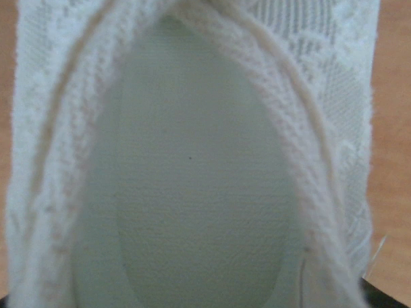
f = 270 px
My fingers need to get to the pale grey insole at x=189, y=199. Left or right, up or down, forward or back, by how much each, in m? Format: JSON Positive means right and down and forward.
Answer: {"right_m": -0.002, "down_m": -0.020, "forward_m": 0.006}
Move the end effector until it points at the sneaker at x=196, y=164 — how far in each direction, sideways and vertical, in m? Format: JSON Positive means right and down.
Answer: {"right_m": 0.000, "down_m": -0.031}
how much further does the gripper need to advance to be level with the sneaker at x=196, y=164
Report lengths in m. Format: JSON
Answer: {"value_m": 0.011}
